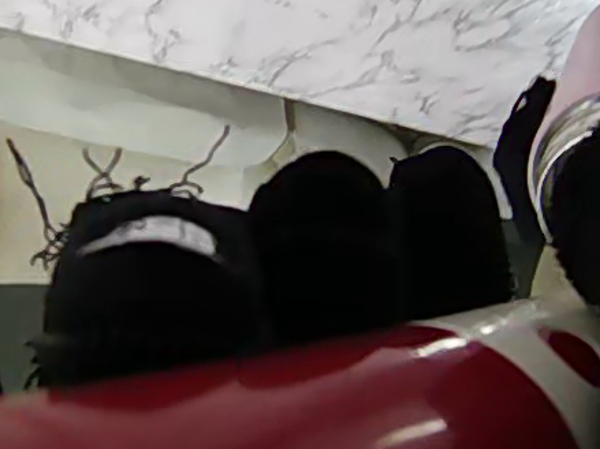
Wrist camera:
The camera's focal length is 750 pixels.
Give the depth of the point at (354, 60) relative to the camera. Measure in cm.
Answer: 60.4 cm from the camera.
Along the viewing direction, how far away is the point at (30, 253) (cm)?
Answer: Approximately 66.6 cm.
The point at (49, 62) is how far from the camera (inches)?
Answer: It's roughly 26.7 in from the lens.
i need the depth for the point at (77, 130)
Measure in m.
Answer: It's 0.703 m away.
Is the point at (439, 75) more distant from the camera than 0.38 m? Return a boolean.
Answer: True
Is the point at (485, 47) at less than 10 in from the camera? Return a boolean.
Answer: False
